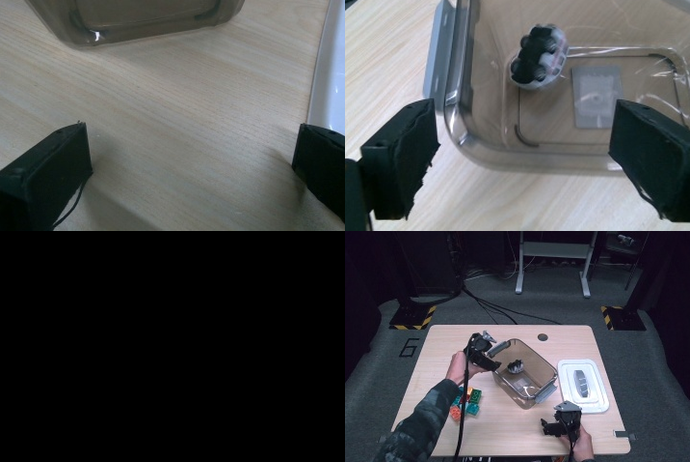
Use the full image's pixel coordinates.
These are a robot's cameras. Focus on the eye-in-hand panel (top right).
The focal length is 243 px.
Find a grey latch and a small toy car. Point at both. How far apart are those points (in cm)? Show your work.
Grey latch: at (437, 51), depth ≈ 16.8 cm
Small toy car: at (539, 55), depth ≈ 23.4 cm
Gap in the image plane ≈ 8.2 cm
Depth gap = 23.4 - 16.8 = 6.6 cm
Straight-line distance = √(gap in the image plane² + depth gap²) = √(8.2² + 6.6²) = 10.5 cm
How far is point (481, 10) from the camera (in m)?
0.187
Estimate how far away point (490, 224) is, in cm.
23.4
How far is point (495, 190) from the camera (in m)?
0.244
